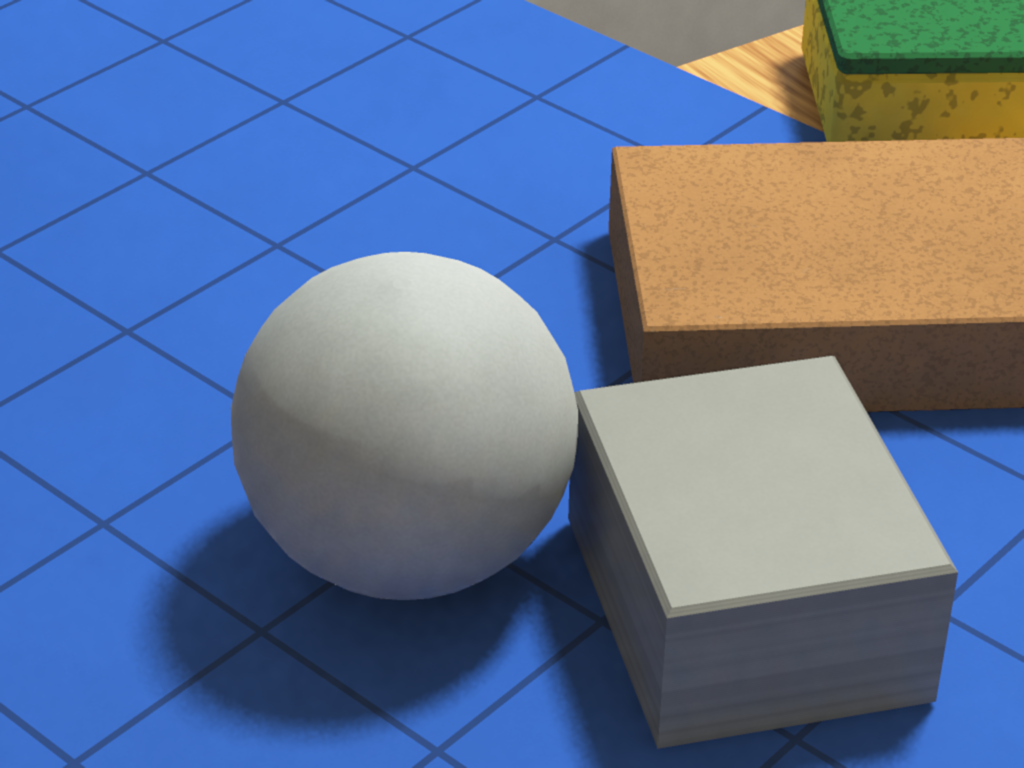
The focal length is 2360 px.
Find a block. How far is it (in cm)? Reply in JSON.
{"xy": [757, 551], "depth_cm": 42.4}
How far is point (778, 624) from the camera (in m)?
0.419
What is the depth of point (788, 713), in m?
0.434
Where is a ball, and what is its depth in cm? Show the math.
Location: (404, 425)
Endpoints: (404, 252), (404, 599)
Size in pixels = 599 - 252 = 347 px
Actual size ≈ 6.5 cm
Distance from the camera = focal length * actual size / size in pixels = 2360 * 6.5 / 347 = 44.2 cm
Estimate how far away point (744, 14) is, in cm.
112.0
